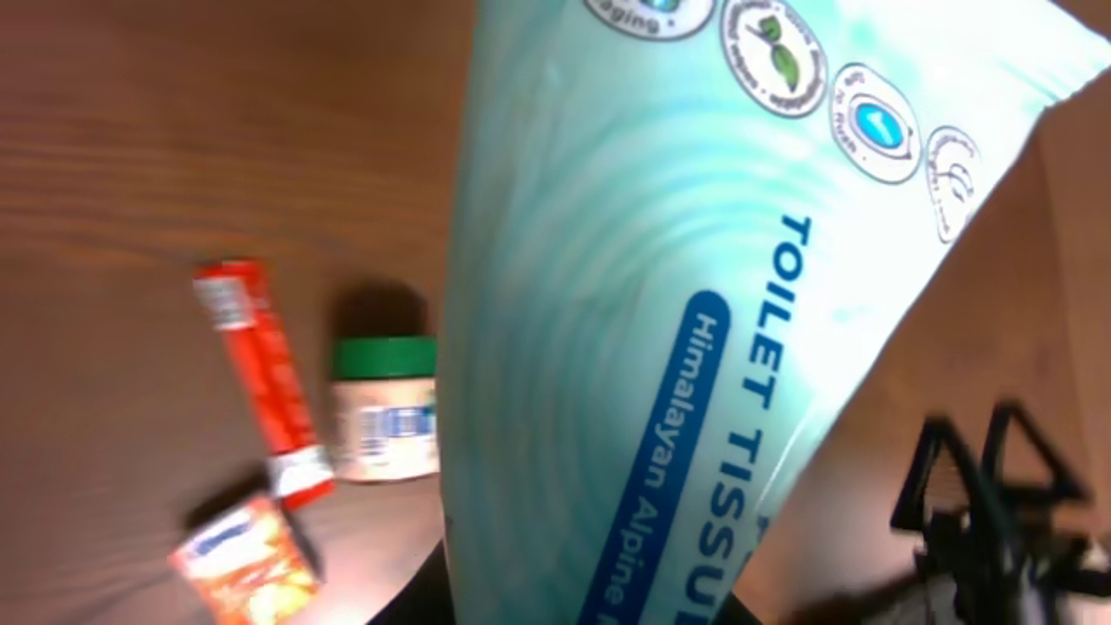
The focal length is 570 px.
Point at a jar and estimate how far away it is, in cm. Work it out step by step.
Pixel: (384, 384)
Edge pixels: (384, 339), (387, 480)
Span in the image = √((387 − 384)² + (480 − 339)²) = 141 px
Physical span ≈ 8.1 cm
Distance from the camera = focal length × physical span / span in the image = 570 × 8.1 / 141 = 32.7 cm
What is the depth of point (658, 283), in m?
0.060
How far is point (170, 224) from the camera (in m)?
0.339
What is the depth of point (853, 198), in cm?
6.6
